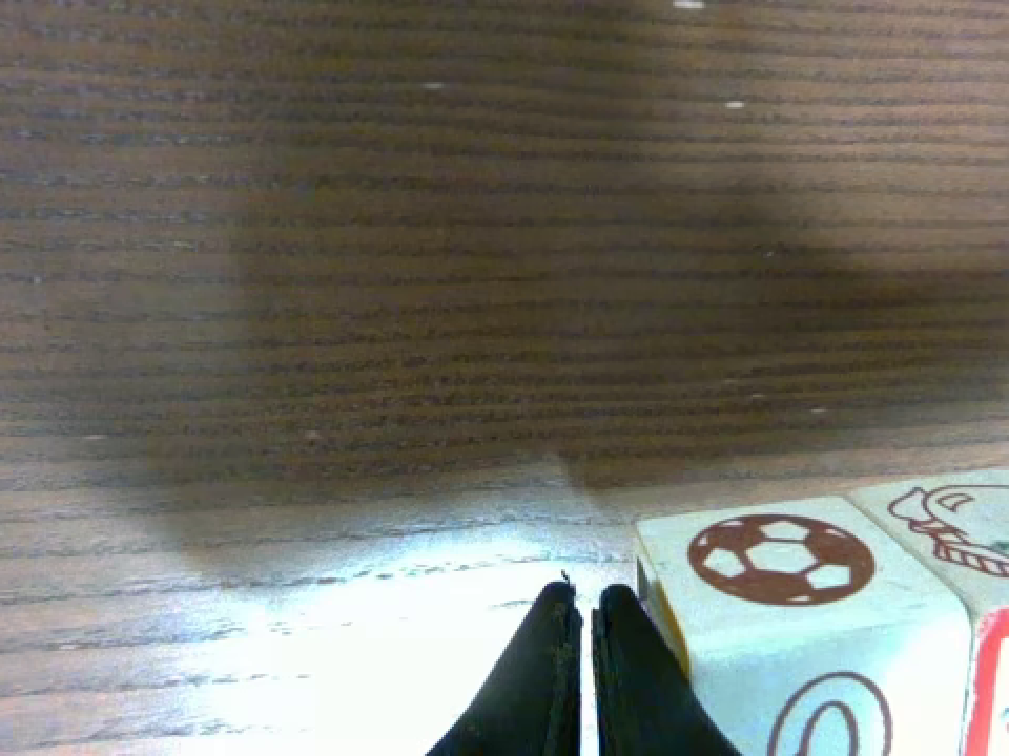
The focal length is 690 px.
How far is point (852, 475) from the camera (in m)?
0.137
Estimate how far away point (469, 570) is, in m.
0.120
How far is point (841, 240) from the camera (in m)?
0.127
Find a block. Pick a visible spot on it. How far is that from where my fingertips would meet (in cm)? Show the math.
Where the fingertips would meet: pixel (581, 621), depth ≈ 9.5 cm
Block: pixel (816, 631), depth ≈ 7.2 cm
Forward = object depth − fingertip depth = 7.2 − 9.5 = -2.3 cm
Right of the fingertips ≈ 2.5 cm
Down from the fingertips ≈ -0.7 cm
Distance = √(forward² + right² + down²) = √((-2.3)² + 2.5² + (-0.7)²) = 3.5 cm
